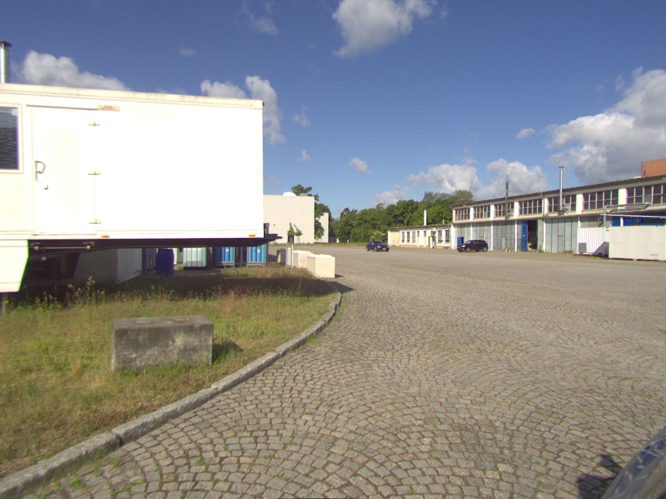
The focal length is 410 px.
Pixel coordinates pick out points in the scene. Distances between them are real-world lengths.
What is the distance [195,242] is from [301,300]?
244cm

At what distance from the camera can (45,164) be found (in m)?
6.67

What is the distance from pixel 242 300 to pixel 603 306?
8297 mm

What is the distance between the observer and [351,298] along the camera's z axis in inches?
401

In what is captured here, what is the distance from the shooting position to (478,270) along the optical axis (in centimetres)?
2094

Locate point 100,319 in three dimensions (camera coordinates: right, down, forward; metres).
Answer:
(-3.62, 1.05, 6.36)

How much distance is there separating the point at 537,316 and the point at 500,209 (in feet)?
185

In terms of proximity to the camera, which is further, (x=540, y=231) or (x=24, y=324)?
(x=540, y=231)

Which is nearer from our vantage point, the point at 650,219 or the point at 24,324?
the point at 24,324

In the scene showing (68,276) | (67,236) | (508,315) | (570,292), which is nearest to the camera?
(67,236)

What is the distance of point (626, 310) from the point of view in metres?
9.39

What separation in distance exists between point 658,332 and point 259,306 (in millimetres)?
7039

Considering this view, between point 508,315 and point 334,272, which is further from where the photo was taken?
point 334,272

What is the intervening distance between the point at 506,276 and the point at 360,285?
8.16 meters

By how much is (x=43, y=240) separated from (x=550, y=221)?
180 feet

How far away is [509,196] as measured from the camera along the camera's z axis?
191ft

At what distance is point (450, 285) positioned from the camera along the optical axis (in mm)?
14028

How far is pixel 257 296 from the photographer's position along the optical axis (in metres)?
8.01

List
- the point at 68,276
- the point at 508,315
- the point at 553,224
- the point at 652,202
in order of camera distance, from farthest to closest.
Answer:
the point at 553,224 > the point at 652,202 > the point at 68,276 > the point at 508,315

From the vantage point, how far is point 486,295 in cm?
1145

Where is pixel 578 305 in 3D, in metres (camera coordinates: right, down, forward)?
(5.77, 1.26, 9.93)

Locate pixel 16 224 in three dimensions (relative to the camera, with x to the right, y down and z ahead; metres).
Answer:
(-5.15, -0.39, 6.57)

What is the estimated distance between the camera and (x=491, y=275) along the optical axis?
18197 millimetres
